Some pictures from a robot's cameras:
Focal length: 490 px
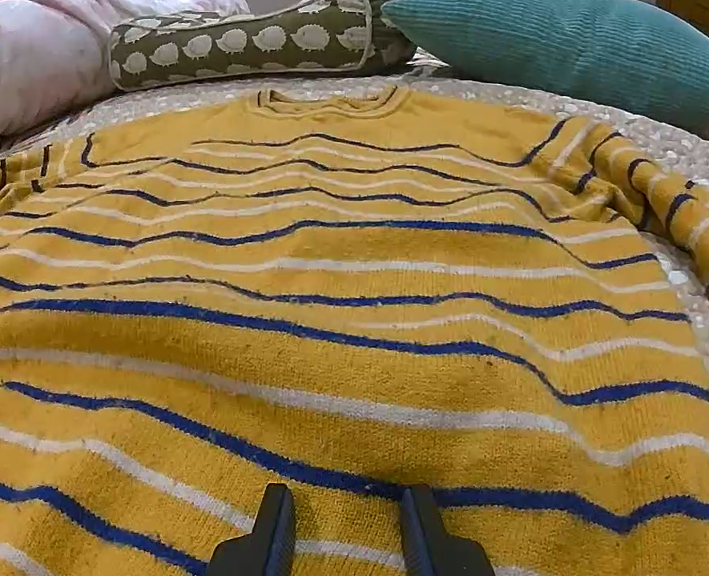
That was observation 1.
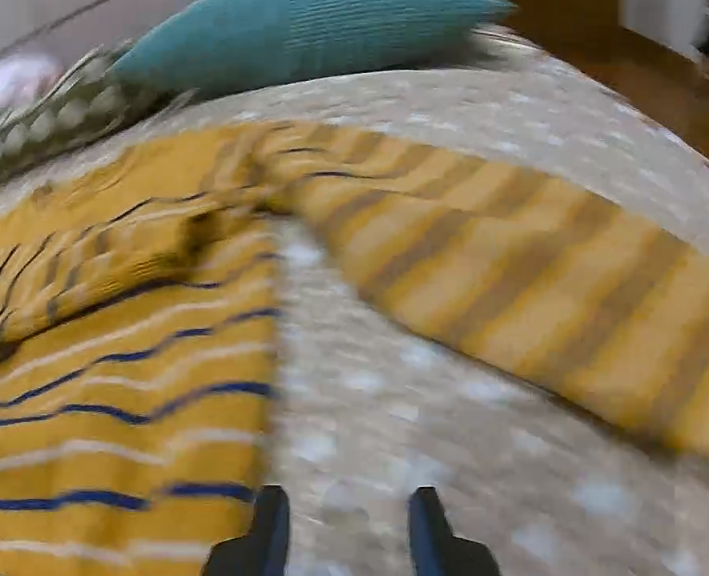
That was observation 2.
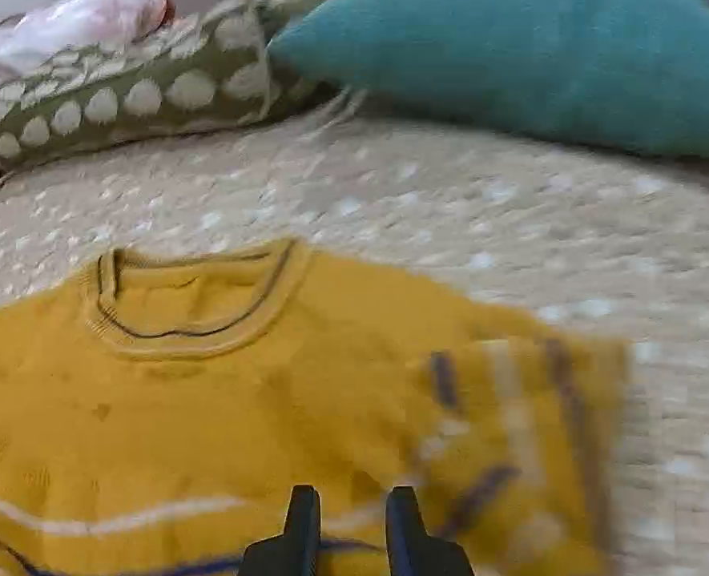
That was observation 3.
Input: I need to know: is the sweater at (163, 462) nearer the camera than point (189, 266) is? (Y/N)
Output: Y
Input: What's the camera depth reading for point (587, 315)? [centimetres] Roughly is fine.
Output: 22
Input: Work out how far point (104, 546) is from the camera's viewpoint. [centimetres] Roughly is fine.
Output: 13
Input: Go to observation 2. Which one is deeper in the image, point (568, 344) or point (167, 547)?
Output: point (568, 344)
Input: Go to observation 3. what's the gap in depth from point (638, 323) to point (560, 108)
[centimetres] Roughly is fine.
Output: 8
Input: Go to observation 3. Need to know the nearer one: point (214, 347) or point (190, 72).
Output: point (214, 347)
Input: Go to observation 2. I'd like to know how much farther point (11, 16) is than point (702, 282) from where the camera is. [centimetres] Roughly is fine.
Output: 142
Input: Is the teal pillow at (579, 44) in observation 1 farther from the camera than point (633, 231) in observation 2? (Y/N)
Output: Y
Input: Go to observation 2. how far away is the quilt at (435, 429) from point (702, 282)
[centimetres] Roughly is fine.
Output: 14
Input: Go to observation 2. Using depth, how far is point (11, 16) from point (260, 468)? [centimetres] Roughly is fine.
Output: 252
